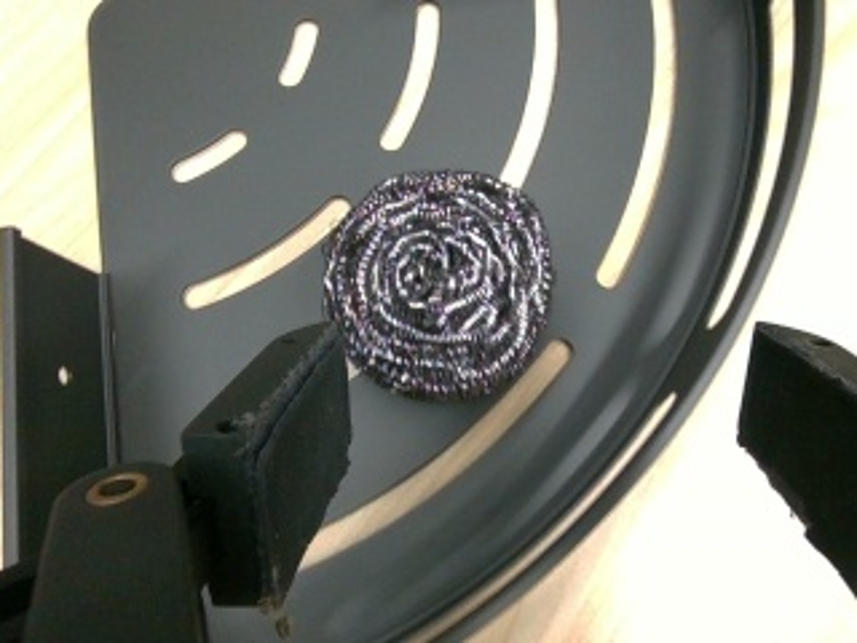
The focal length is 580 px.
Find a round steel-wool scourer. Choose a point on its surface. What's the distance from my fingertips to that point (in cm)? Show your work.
Where the fingertips would meet: at (545, 360), depth ~ 11.4 cm
Round steel-wool scourer: at (440, 285), depth ~ 13.3 cm
Ahead = object depth - fingertip depth = 13.3 - 11.4 = 1.9 cm
Right of the fingertips ~ -2.2 cm
Down from the fingertips ~ -1.6 cm
Distance = sqrt(ahead**2 + right**2 + down**2) = sqrt(1.9**2 + (-2.2)**2 + (-1.6)**2) = 3.3 cm
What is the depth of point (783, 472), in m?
0.090
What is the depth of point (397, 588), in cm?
15.7
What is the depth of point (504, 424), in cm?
16.8
